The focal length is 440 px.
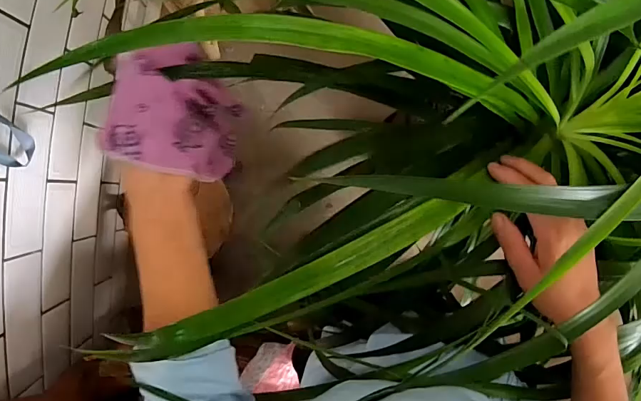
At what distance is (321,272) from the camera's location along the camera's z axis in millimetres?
295

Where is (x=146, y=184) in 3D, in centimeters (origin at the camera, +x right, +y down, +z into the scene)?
(-13.5, -1.6, 32.9)

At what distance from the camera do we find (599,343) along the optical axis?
30.0 cm

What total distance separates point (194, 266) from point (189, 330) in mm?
57

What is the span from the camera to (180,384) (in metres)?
0.312

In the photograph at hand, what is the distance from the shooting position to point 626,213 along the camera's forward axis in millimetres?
179

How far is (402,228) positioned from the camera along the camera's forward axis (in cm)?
31.7

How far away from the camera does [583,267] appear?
31.3 cm

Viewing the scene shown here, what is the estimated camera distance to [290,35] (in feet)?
0.794

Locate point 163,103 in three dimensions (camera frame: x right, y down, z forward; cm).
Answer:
(-11.9, -8.1, 32.8)

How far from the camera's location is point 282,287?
0.290 metres

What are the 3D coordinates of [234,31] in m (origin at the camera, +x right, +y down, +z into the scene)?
(-0.044, -0.098, 0.233)

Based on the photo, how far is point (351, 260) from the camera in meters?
0.300
